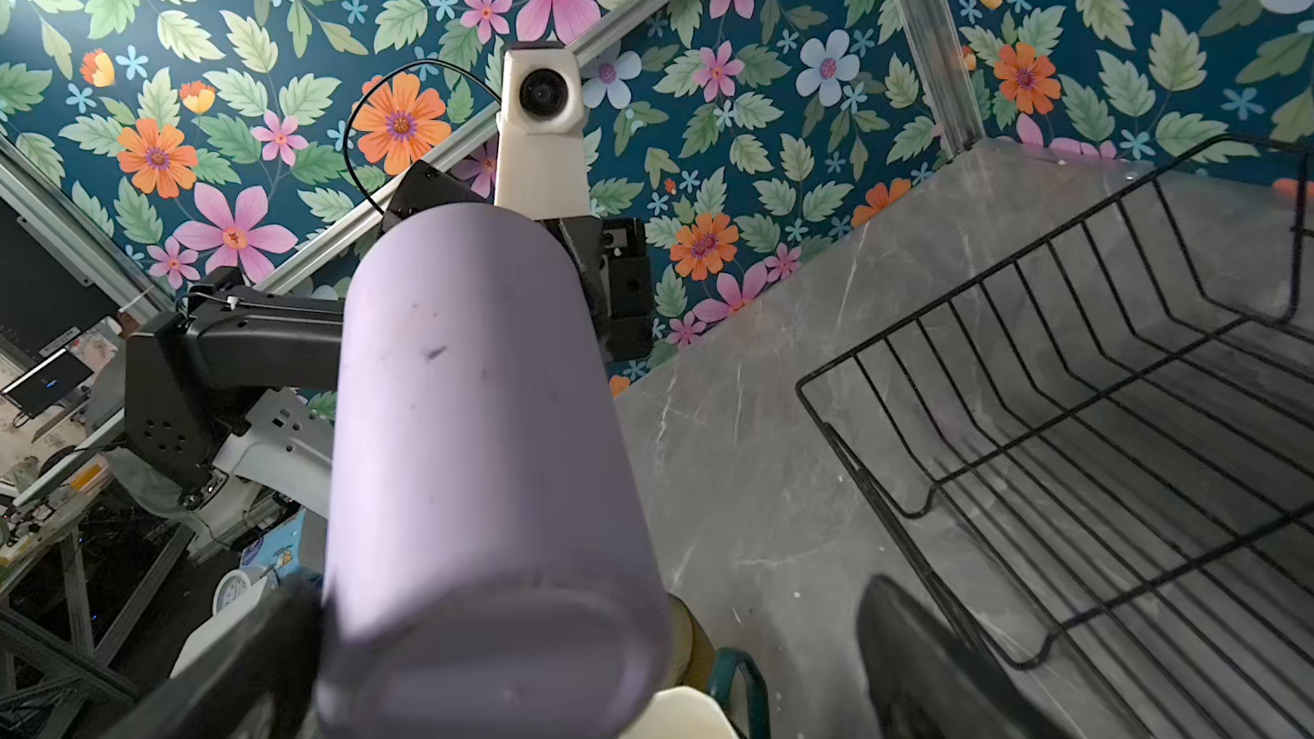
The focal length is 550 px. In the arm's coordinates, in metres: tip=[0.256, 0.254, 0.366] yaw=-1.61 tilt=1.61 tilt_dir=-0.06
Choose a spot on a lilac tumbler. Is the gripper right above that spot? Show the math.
Lilac tumbler: at (496, 604)
Going straight down, the gripper lands at: (578, 601)
Error right in the picture: about -0.007 m
Error up in the picture: about -0.006 m
Picture right, in the arm's axes = (cos(yaw), sin(yaw)) = (cos(-1.61), sin(-1.61)) = (-0.039, -0.999)
Picture up, in the arm's axes = (-sin(yaw), cos(yaw)) = (0.999, -0.039)
Move = error right * picture right + error up * picture up = -0.007 * (-0.039, -0.999) + (-0.006) * (0.999, -0.039) = (-0.006, 0.007) m
Goal = tip + move = (0.256, 0.254) + (-0.006, 0.007) = (0.250, 0.261) m
Distance to move = sqrt((-0.006)^2 + 0.007^2) = 0.009 m
Lined up (within 0.02 m)? 0.009 < 0.02, so yes
